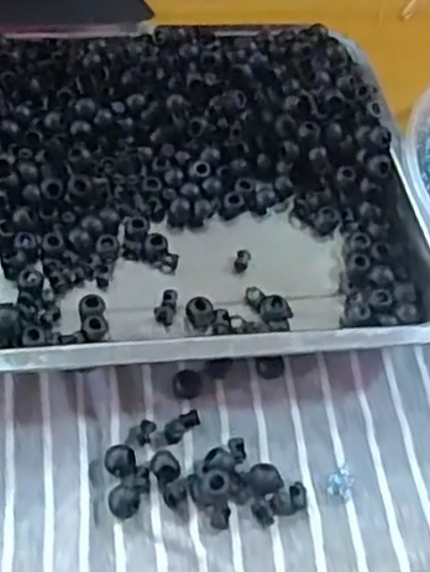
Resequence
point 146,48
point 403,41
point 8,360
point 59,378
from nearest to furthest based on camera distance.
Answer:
point 8,360
point 59,378
point 146,48
point 403,41

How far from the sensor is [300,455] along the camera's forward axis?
0.43 metres

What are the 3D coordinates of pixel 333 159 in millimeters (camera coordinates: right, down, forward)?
(76, -82, 503)

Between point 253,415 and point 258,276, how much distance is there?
0.296ft

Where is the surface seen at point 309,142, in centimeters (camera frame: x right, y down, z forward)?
(6.1, -9.3, 50.1)

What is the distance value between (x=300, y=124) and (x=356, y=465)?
211 millimetres

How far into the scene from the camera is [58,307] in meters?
0.44

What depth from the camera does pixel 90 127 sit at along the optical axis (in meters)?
0.49

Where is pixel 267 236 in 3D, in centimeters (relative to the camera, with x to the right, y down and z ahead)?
(3.3, -3.2, 50.3)

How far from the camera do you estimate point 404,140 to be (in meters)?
0.50

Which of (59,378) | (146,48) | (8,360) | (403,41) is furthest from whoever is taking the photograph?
(403,41)

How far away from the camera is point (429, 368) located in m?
0.46

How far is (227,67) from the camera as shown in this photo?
0.50 meters

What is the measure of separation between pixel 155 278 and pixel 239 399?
8.8cm

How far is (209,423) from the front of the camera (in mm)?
426

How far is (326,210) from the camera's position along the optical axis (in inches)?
19.62

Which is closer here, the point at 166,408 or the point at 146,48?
the point at 166,408

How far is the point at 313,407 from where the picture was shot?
442mm

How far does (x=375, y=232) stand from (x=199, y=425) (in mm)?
164

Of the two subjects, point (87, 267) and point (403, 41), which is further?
point (403, 41)

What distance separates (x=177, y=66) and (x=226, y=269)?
139mm

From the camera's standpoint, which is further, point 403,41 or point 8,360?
point 403,41

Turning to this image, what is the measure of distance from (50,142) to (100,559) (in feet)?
0.79
